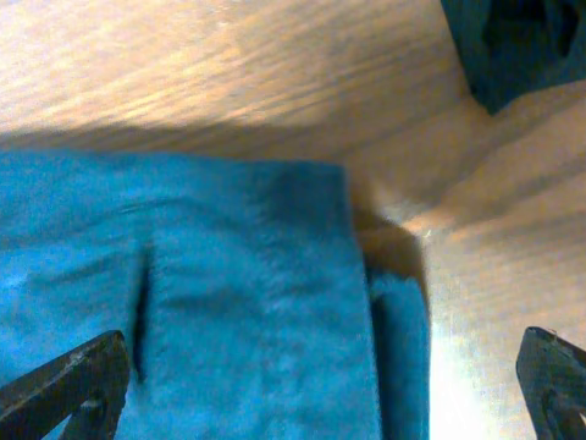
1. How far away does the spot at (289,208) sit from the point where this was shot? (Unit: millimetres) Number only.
190
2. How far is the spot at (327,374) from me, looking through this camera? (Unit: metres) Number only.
0.18
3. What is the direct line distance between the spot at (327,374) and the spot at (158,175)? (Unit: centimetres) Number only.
13
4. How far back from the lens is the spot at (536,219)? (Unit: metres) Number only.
0.16
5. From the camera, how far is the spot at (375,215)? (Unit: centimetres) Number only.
18
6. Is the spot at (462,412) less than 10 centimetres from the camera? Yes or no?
No.
